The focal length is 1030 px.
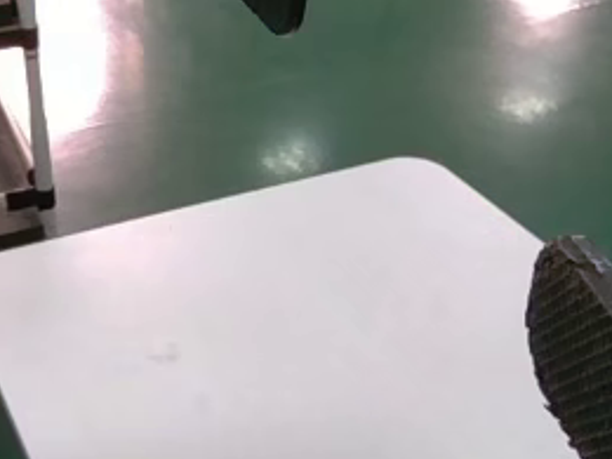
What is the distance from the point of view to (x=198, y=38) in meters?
3.006

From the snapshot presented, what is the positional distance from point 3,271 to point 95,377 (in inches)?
7.23

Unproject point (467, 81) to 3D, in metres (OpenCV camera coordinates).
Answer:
(0.416, -0.400, 2.867)

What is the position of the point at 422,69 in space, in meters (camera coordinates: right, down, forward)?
(0.303, -0.440, 2.905)

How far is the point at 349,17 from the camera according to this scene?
3180 millimetres

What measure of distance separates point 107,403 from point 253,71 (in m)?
2.077

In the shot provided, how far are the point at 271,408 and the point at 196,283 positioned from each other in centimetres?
18.0

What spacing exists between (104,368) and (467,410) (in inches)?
12.18

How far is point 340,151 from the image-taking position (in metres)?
2.534

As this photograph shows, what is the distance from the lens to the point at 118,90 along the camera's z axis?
2711 mm

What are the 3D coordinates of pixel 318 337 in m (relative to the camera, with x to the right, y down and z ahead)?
(0.007, 0.098, 0.949)

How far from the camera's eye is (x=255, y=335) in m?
0.947

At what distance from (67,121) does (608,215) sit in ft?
4.260

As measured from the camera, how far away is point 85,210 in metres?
2.266

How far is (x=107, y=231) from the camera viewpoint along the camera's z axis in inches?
41.84

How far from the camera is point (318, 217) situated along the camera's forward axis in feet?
3.634

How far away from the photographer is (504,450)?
33.58 inches
